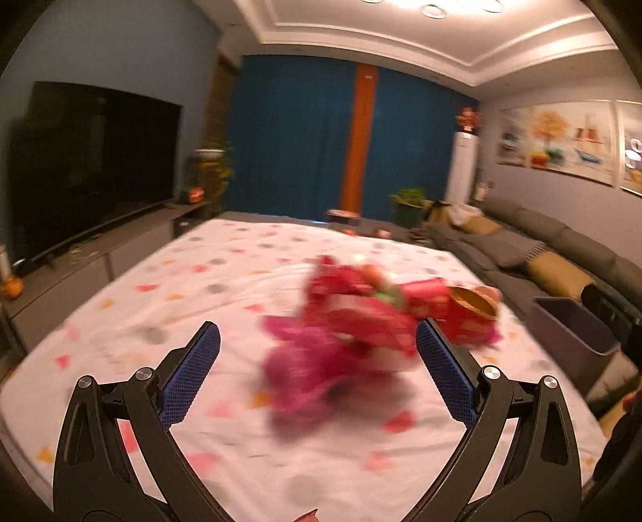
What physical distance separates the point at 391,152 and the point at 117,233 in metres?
3.224

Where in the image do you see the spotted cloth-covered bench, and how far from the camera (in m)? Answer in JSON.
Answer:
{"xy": [224, 281], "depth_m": 0.391}

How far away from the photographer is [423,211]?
4.659 feet

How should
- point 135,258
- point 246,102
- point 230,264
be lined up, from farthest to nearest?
point 246,102 > point 135,258 > point 230,264

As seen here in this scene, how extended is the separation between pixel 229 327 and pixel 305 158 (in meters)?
3.172

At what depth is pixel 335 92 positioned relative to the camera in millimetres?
2801

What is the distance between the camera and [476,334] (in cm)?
24.6

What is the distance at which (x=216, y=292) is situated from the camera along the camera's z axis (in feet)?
1.165

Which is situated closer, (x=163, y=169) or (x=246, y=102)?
(x=163, y=169)

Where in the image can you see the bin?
(569, 325)

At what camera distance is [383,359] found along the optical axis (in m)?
0.198

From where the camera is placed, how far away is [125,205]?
122.9 cm

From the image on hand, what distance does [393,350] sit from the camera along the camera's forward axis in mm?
191

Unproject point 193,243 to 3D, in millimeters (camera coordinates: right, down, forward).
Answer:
(-294, -30, 525)

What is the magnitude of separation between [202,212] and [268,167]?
58.22 inches

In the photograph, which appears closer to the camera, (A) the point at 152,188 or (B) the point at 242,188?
(A) the point at 152,188

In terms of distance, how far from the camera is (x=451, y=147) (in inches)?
117.08

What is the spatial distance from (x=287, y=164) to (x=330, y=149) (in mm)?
612

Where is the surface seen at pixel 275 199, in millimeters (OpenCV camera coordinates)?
(-589, -778, 3322)
